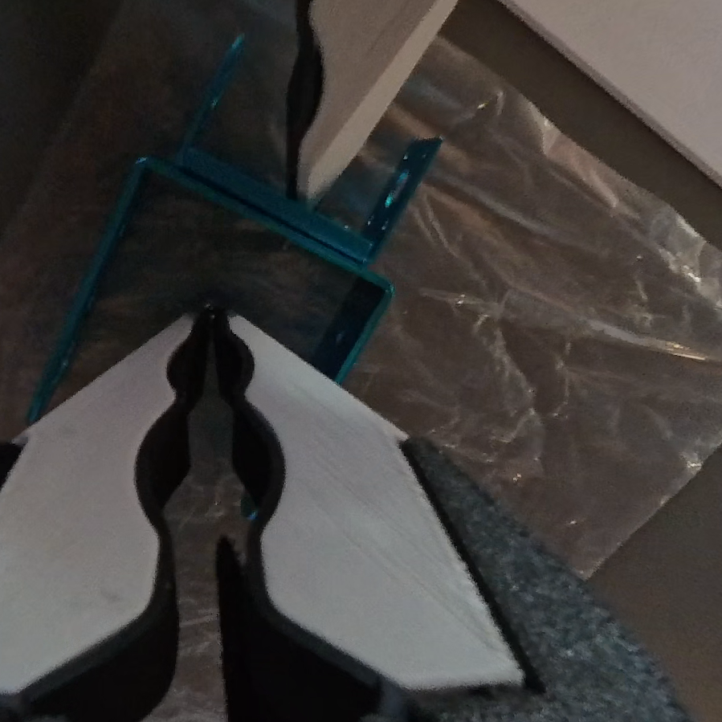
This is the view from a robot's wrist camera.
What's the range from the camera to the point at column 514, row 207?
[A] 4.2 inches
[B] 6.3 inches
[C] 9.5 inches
[B] 6.3 inches
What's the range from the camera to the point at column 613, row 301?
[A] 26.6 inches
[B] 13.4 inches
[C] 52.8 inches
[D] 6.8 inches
[D] 6.8 inches
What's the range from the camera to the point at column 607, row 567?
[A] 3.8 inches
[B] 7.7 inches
[B] 7.7 inches
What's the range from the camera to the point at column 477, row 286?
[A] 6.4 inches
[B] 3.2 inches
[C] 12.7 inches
[A] 6.4 inches
